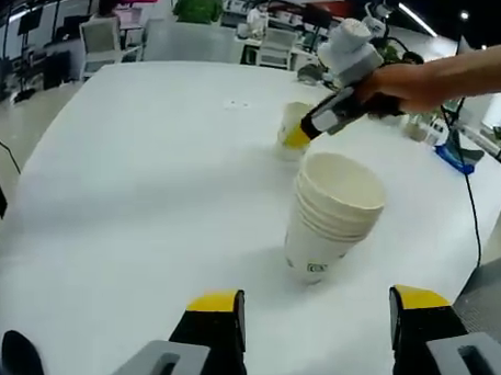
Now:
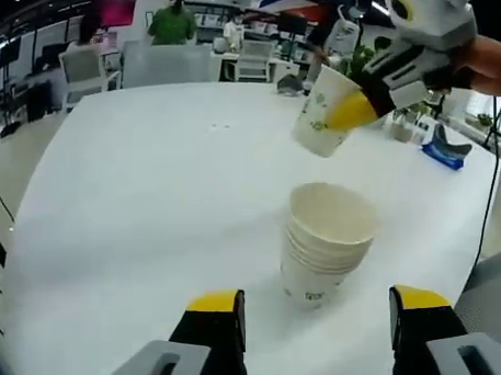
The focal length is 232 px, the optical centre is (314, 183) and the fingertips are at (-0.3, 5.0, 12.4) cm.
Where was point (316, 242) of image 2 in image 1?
[328, 204]
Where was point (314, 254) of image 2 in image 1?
[323, 217]
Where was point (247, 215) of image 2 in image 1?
[255, 187]
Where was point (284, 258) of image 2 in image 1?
[290, 227]
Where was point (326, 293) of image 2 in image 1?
[328, 266]
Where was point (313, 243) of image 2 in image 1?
[324, 205]
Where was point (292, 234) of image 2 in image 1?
[304, 196]
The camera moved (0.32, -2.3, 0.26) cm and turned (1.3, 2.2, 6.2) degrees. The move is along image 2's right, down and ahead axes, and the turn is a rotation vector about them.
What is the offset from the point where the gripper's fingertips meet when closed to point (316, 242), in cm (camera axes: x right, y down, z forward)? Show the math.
Match in image 1: (328, 204)
Lens distortion: small
Without the rotation = (328, 204) rotated by (-1.3, -2.2, -6.2) degrees = (322, 208)
Disparity in y = 208 - 242 = -34 px
Pixels from centre = 208 - 183 = 25 px
Depth = (focal length * move down - pixels from centre * move ahead) / disparity = (232 * (-2.3) - 25 * 0.26) / (-34) = (-533.6 - 6.5) / (-34) = -540.1 / (-34) = 15.9 cm
Right of the camera ~ 0.1 cm
Down from the camera ~ 4.2 cm
From the fingertips = (right, down, depth) - fingertips = (0.1, 4.2, 15.9) - (-0.3, 5.0, 12.4) = (0.4, -0.8, 3.5) cm
Between the fingers? no
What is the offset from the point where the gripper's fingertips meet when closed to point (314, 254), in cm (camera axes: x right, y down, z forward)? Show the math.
Match in image 1: (323, 217)
Lens distortion: too large to triangulate
Depth ~ 16.0 cm
Right of the camera ~ -0.1 cm
Down from the camera ~ 5.1 cm
From the fingertips = (right, down, depth) - fingertips = (-0.1, 5.1, 16.0) - (-0.3, 5.0, 12.4) = (0.2, 0.1, 3.6) cm
Between the fingers? no
